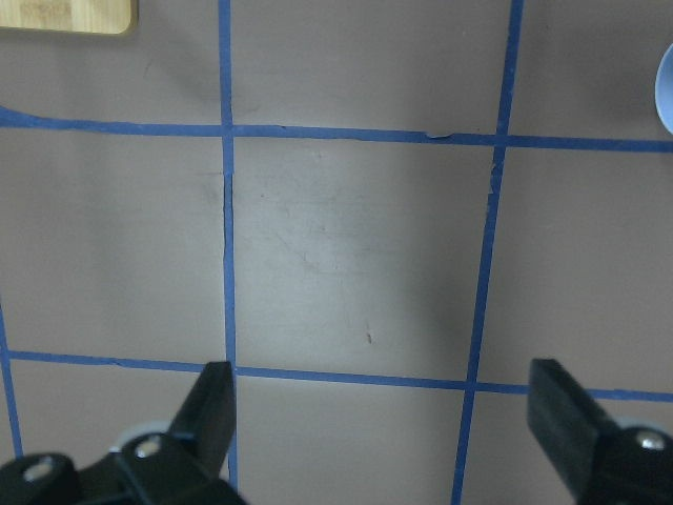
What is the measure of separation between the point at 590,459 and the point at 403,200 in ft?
1.15

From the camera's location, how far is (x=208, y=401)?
120 mm

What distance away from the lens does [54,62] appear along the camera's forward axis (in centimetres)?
43.3

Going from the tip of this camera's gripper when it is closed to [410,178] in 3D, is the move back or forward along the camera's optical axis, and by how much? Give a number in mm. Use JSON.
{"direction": "forward", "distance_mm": 281}

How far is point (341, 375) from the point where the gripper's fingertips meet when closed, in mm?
347

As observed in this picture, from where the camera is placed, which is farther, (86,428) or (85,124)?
(86,428)

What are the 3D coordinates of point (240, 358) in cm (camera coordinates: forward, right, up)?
(49.7, -10.6, -10.8)

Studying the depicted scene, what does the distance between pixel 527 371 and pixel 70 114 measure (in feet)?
1.61

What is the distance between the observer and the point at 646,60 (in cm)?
40.3

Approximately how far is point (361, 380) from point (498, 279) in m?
0.17

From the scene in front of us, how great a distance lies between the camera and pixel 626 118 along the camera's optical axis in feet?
1.36

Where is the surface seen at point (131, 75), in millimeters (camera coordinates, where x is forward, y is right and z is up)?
(432, -187, 154)

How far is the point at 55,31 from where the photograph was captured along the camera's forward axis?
0.42 meters

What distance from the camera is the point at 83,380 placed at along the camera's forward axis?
514 mm

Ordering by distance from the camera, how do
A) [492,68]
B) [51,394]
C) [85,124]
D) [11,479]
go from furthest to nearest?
[51,394]
[85,124]
[492,68]
[11,479]

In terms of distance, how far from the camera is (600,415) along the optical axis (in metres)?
0.11

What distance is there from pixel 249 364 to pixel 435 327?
190 mm

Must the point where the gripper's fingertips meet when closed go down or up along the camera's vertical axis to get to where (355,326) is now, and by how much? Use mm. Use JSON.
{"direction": "down", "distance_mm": 35}

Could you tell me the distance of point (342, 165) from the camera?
1.446ft

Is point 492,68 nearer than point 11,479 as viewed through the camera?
No

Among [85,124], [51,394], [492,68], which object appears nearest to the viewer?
[492,68]

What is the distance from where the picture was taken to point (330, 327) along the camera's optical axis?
0.48m

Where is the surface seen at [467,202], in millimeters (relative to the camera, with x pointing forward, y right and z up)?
(442, 110, 43)

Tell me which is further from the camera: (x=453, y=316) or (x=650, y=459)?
(x=453, y=316)

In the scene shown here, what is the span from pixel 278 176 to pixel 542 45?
24.9 cm

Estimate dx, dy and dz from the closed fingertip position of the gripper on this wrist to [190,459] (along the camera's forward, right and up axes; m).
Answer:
(-0.061, -0.042, -0.003)

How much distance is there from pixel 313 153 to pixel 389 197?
0.08 m
